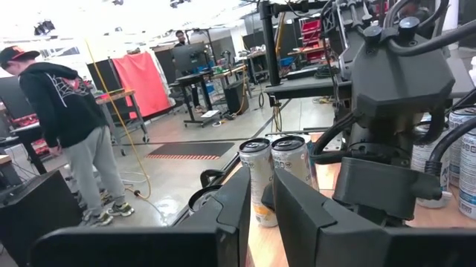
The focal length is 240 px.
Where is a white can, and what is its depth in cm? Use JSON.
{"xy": [460, 115], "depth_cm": 43.2}
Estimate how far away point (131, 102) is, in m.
4.791
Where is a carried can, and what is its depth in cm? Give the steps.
Pixel: (255, 148)
Edge pixels: (253, 138), (264, 225)
Apparent size = sqrt((264 - 253)^2 + (225 - 138)^2) = 88 px
Physical size: about 16.0 cm
Distance from the camera = focal length * physical size / apparent size = 240 * 16.0 / 88 = 43.6 cm
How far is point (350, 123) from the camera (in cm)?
22.0
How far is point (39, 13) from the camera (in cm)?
422.5
